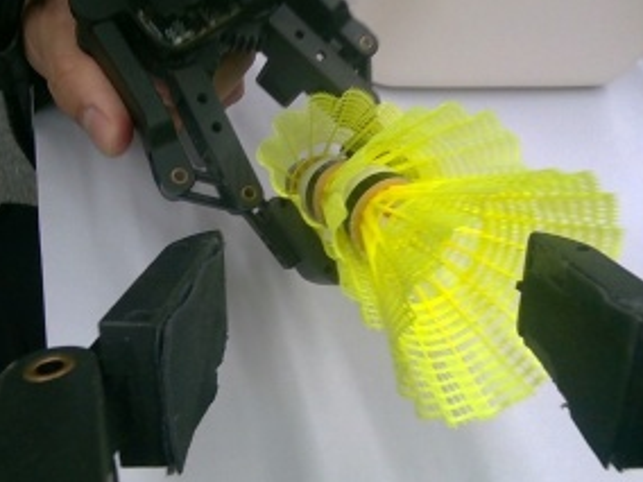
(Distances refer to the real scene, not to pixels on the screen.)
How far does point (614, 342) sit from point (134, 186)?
0.727 ft

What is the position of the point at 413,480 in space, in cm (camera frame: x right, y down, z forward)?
(3.8, 10.0, 20.6)

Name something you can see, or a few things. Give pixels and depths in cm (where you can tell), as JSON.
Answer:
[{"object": "white bin", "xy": [510, 19], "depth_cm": 29.1}, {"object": "yellow shuttlecocks", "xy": [453, 256]}]

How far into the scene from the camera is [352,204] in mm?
150

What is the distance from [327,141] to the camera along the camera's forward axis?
0.170 m

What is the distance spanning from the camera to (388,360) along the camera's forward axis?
229 millimetres

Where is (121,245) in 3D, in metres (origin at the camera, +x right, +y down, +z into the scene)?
(-0.091, 0.002, 0.226)

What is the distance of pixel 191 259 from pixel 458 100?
0.295 meters

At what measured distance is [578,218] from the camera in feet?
0.389

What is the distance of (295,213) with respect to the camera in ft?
0.548

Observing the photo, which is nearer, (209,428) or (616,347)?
(616,347)

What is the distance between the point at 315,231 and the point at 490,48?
216 millimetres

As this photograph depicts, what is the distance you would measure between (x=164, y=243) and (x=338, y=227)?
0.370ft

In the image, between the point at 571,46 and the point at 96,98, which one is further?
the point at 571,46

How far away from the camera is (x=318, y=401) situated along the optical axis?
0.212 m

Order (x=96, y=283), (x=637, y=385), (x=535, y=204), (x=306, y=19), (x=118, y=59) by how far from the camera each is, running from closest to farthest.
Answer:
(x=637, y=385) < (x=535, y=204) < (x=118, y=59) < (x=306, y=19) < (x=96, y=283)

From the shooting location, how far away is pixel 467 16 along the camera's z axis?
0.281 meters

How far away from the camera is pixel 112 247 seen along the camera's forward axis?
0.224m
